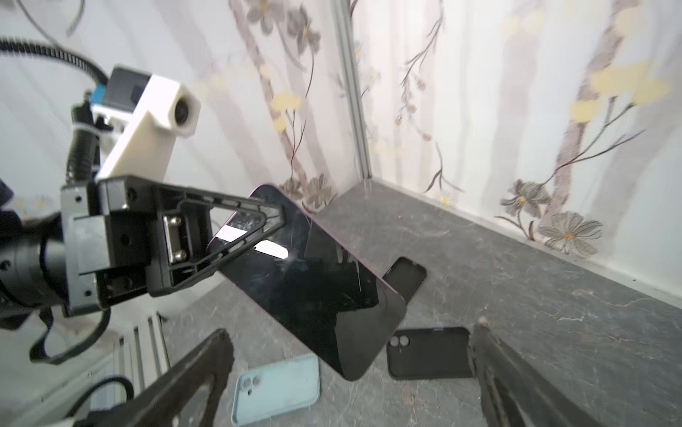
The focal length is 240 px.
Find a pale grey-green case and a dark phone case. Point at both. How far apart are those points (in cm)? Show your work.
Pale grey-green case: pixel (278, 387), depth ≈ 42.5 cm
Dark phone case: pixel (434, 356), depth ≈ 41.7 cm
Offset across the image ≈ 27.9 cm
Depth offset = 42.5 − 41.7 = 0.8 cm
Straight-line distance = √(offset across the image² + depth offset²) = √(27.9² + 0.8²) = 27.9 cm
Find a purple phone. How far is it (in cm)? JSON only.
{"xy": [311, 283], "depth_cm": 18.0}
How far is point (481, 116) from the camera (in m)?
0.544
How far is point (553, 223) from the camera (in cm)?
53.4
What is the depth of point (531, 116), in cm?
47.7
